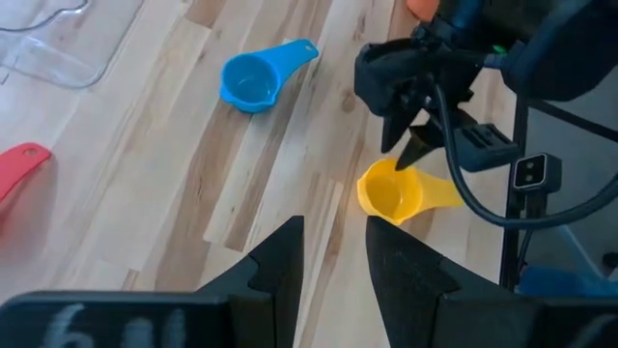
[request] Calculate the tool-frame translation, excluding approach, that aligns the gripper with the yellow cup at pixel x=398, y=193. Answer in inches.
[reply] Right 3.8 in, down 3.8 in.
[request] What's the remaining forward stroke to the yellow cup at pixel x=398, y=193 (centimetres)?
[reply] 25.9 cm.
